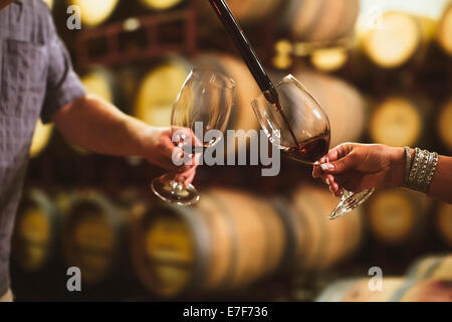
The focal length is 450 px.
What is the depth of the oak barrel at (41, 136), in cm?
334.6
